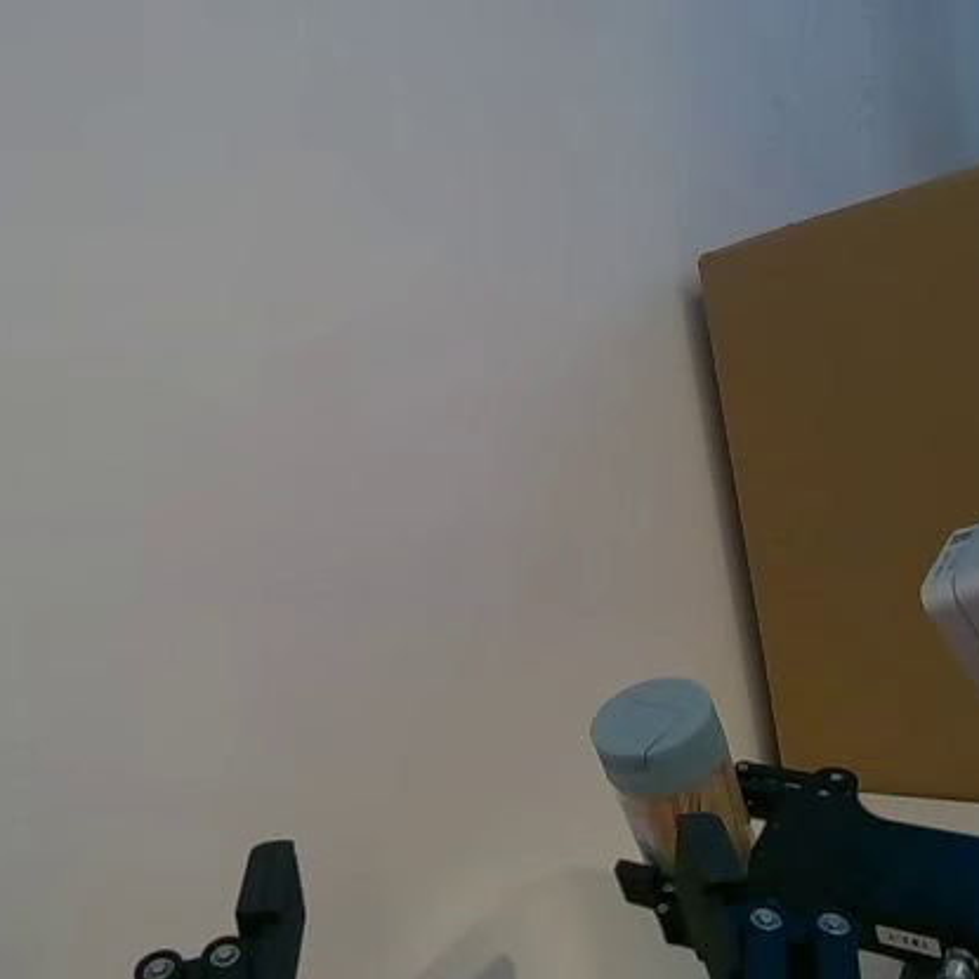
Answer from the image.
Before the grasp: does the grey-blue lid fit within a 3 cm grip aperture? no
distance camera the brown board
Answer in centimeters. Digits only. 74.3
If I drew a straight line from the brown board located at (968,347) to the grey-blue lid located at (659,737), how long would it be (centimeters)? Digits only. 56.2
